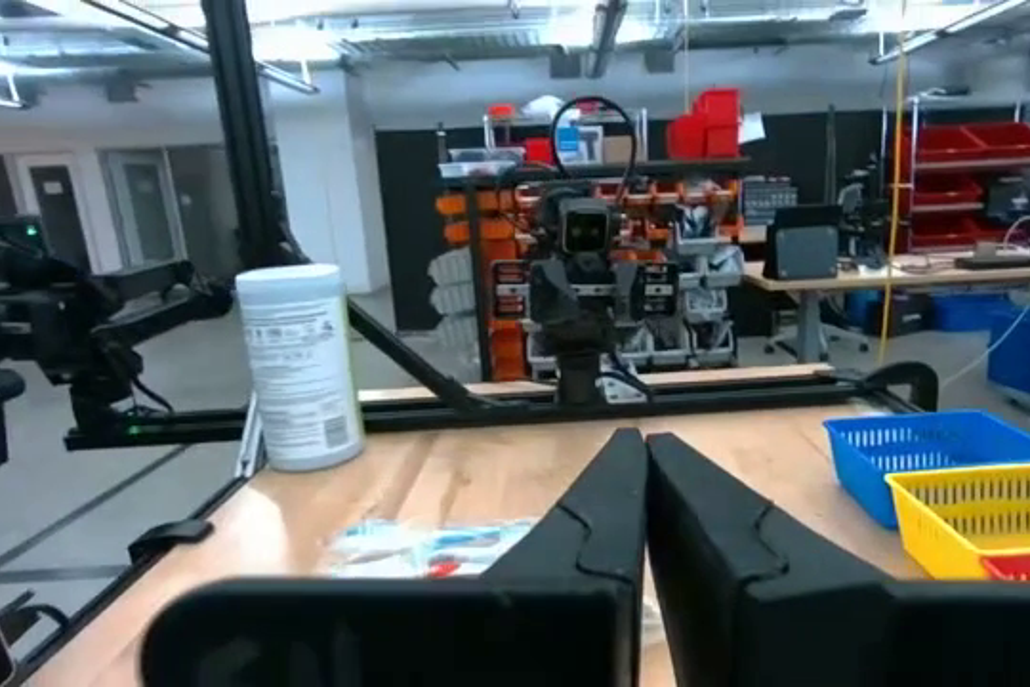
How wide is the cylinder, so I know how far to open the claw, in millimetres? 98 mm.
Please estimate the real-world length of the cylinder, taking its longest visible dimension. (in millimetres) 211 mm.
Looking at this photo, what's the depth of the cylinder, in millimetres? 614 mm.
